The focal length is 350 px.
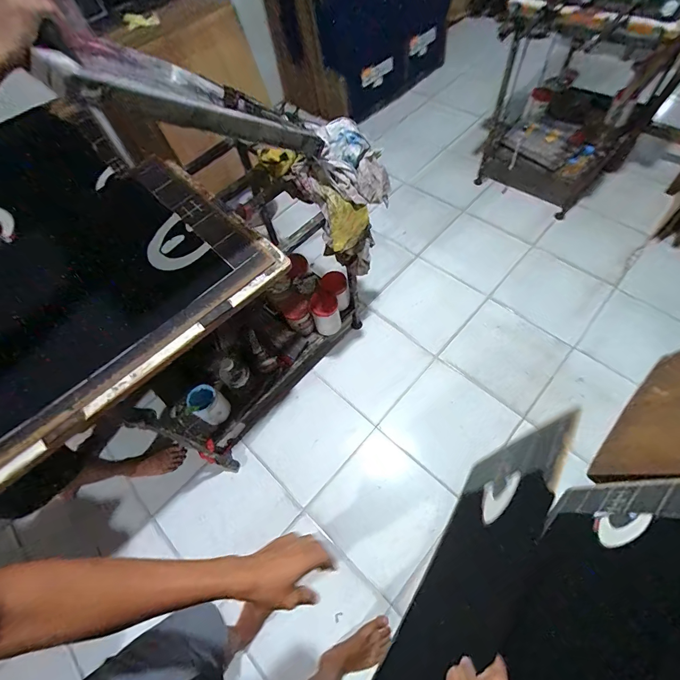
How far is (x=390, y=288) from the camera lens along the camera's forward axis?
1.699 metres

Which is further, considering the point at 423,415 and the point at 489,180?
the point at 489,180

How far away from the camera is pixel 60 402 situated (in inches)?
28.17

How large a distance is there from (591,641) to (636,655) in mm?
70

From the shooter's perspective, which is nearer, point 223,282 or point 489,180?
point 223,282

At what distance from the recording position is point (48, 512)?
120.4 cm

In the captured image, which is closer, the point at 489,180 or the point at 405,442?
the point at 405,442

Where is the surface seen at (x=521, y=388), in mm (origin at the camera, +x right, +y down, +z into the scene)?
(737, 195, 1409)

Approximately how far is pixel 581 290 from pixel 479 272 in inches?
17.96

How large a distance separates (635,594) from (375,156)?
114.8 cm

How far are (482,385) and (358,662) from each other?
101.5cm

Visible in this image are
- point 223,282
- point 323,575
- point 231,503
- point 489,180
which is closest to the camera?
point 223,282

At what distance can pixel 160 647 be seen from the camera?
20.70 inches

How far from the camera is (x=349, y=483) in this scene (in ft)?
4.302

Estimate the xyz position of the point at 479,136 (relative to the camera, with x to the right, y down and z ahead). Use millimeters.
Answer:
(907, -1327, 2264)

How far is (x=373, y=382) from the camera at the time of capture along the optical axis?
1.488m

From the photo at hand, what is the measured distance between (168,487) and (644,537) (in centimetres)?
146.9

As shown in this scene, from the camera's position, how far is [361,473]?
1325 mm

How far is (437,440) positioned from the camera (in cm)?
139.2

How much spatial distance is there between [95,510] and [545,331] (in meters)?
1.931

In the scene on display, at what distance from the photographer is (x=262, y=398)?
1.312 metres

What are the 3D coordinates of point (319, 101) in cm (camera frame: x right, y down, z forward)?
(-14.3, -166.6, 242.5)

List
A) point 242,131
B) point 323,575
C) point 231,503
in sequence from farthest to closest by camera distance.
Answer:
point 231,503 → point 323,575 → point 242,131
